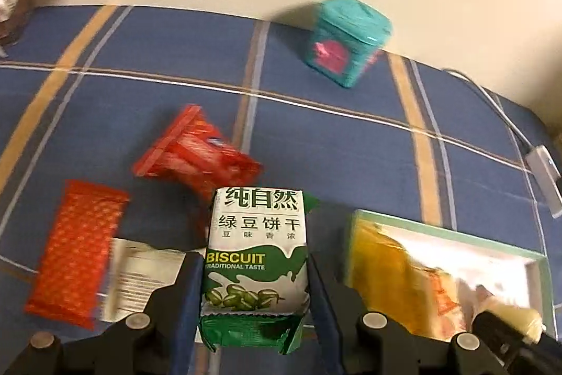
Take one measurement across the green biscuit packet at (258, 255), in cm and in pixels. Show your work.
True span ≈ 6.8 cm
Opposite edges: (251, 347), (265, 187)
Apparent span = √((265 - 251)² + (347 - 187)²) = 161 px
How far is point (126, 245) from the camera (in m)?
0.234
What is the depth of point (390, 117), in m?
0.361
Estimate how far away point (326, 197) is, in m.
0.291
